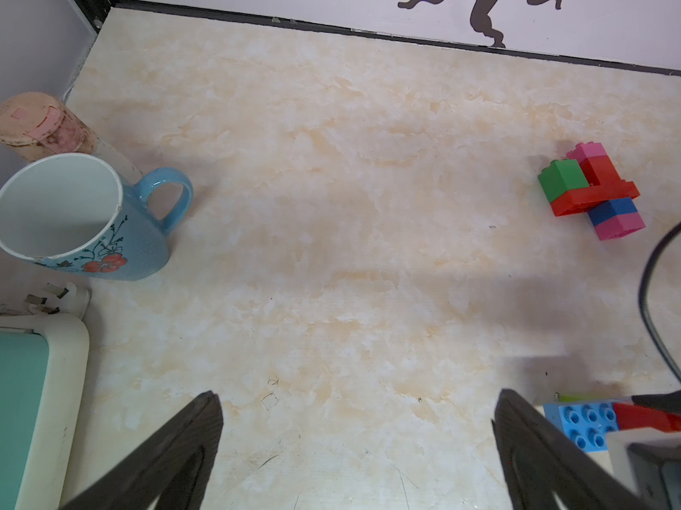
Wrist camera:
**How much farther forward along the gripper's axis is the blue lego brick at column 621, row 206 than the fingertips?**
26.4cm

**Is the blue floral ceramic mug at column 71, row 218 at a distance of less than 60cm from the tips of the gripper fingers? Answer yes or no.**
yes

**Find the left/right offset of the blue lego brick at column 621, row 206 relative to the tips of the gripper.**
right: 31.9cm

